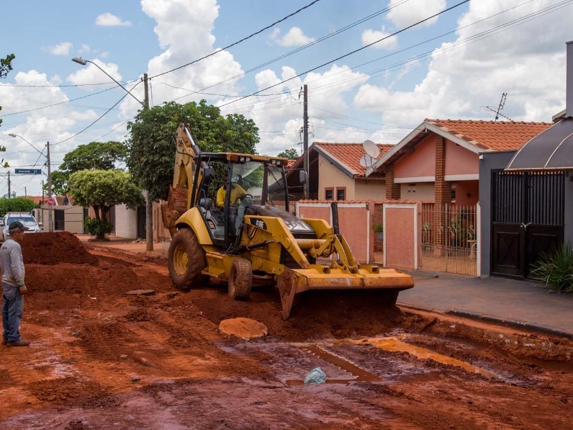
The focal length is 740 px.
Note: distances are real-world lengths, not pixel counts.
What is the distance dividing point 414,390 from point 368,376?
0.82 meters

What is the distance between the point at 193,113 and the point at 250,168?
41.7 feet

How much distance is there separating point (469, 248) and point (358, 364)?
10.0 m

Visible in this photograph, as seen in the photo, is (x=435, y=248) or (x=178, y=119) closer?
(x=435, y=248)

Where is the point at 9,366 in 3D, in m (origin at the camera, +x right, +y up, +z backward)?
(-3.39, -1.86, -8.99)

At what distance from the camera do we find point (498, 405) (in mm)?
7203

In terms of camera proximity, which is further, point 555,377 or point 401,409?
point 555,377

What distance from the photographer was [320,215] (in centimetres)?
2308

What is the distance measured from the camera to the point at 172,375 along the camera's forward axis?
8.45m

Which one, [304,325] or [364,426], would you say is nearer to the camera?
[364,426]

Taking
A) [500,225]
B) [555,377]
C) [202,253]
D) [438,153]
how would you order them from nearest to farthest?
[555,377]
[202,253]
[500,225]
[438,153]

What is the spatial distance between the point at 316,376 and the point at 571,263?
7918 mm

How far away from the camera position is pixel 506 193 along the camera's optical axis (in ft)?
56.5

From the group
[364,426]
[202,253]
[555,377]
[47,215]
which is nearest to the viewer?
[364,426]

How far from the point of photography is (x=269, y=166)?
14.4 meters

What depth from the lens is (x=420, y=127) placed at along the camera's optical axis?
25.7 metres

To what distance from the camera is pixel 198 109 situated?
26.7 meters

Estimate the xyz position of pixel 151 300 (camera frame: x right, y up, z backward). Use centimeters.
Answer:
(-264, -168, -1442)

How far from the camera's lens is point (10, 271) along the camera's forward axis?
10114 mm

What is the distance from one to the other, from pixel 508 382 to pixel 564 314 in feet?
12.9

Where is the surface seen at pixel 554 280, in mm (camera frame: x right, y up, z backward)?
(5175, -1266, -14307)

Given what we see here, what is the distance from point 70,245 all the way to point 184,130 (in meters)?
8.42

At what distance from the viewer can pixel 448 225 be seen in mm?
18896
